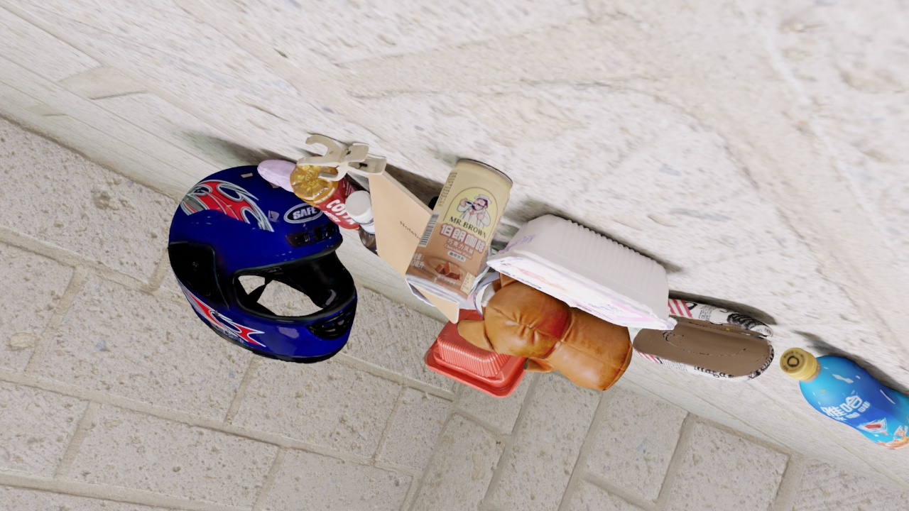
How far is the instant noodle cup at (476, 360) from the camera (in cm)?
112.5
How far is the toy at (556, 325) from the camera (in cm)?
77.1
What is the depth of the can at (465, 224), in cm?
57.1
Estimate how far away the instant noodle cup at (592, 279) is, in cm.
65.5
